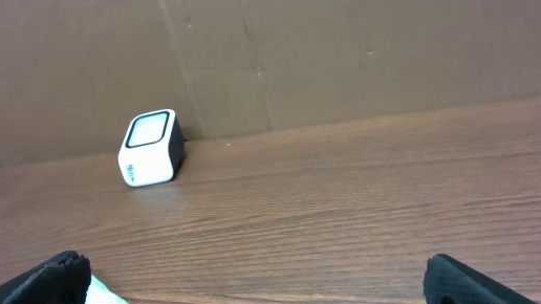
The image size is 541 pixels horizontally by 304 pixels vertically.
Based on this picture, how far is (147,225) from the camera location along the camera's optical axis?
46.4 cm

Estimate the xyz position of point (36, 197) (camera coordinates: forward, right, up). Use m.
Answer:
(0.633, -0.445, -0.087)

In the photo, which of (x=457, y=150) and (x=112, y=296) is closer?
(x=112, y=296)

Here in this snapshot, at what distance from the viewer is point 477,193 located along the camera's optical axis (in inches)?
14.86

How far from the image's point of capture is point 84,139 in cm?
78.2

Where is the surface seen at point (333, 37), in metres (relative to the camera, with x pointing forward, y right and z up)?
(0.562, 0.105, 0.191)

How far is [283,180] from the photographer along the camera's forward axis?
48.9cm

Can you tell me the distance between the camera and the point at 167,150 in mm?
549

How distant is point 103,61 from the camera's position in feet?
2.188

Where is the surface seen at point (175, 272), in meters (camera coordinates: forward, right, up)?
(0.372, -0.104, -0.131)

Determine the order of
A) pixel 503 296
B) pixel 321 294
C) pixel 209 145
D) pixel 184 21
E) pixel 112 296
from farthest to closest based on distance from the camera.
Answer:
1. pixel 209 145
2. pixel 184 21
3. pixel 112 296
4. pixel 321 294
5. pixel 503 296

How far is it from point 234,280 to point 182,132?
1.419 ft

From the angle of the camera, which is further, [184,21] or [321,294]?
[184,21]

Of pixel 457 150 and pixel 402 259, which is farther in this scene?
pixel 457 150

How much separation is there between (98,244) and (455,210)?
438mm

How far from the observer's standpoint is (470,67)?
54.9cm

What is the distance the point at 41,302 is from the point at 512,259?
0.344 m

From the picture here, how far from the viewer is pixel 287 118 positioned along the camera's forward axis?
0.650 meters

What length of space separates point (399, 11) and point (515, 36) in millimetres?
176

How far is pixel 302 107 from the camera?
2.076 ft

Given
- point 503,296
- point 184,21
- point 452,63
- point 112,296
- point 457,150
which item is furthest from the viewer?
point 184,21

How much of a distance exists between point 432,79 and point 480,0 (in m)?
0.129

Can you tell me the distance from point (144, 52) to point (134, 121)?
136mm
